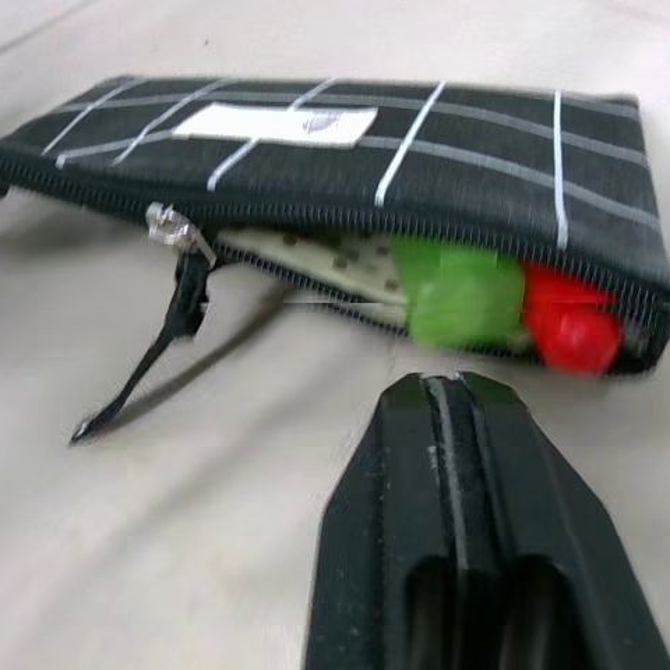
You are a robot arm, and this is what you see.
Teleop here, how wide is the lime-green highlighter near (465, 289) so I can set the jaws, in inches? 1.0 inches
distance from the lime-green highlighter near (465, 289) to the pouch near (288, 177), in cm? 4.9 centimeters
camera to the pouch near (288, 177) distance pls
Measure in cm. 12.8 centimeters
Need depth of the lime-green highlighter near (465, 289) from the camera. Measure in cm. 12.0 centimeters
